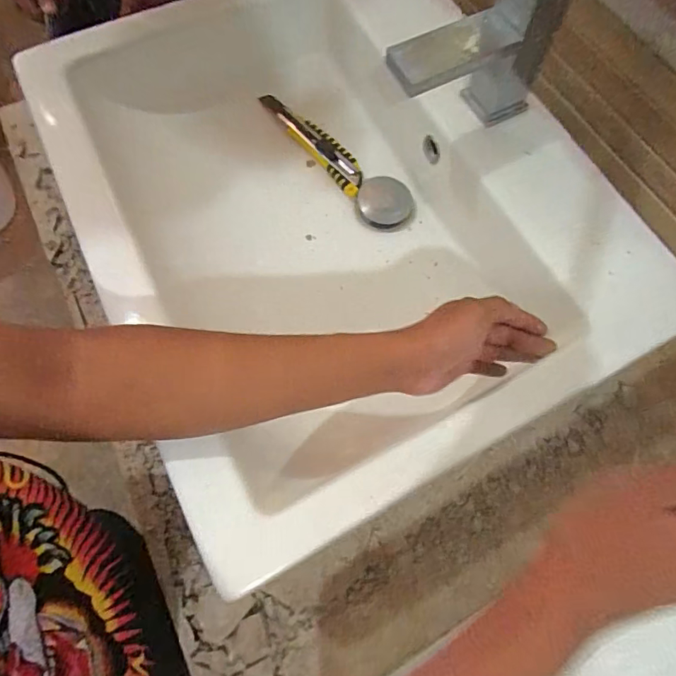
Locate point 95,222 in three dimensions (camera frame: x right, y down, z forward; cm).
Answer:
(-21.1, -10.2, 40.9)

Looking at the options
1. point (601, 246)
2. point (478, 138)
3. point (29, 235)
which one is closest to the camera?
point (601, 246)

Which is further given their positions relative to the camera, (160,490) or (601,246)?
(160,490)

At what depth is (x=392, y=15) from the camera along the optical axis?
0.551 meters

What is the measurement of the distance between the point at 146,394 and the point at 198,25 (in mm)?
464

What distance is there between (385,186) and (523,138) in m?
0.165

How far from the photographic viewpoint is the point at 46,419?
11.62 inches

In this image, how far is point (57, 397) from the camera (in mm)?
291

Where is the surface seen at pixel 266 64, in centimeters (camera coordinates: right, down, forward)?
(-9.1, -35.3, 58.6)

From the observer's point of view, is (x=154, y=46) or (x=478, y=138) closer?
(x=478, y=138)

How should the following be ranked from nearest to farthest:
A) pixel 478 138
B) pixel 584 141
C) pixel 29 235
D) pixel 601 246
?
pixel 601 246
pixel 478 138
pixel 584 141
pixel 29 235

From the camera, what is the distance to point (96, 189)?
41.7 cm

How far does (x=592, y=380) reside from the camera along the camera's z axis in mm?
370

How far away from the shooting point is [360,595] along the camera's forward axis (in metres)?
0.461

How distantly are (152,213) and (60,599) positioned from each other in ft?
1.169

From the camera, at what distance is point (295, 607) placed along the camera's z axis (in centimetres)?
45.8

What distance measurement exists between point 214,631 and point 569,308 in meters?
0.438

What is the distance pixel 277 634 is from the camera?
45.1 cm

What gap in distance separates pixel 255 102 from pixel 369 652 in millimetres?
626

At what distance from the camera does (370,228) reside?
21.42 inches

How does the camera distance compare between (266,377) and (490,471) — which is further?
(490,471)

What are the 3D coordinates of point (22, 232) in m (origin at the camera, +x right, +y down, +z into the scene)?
(-1.068, -0.362, 1.606)

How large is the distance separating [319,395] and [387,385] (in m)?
0.050
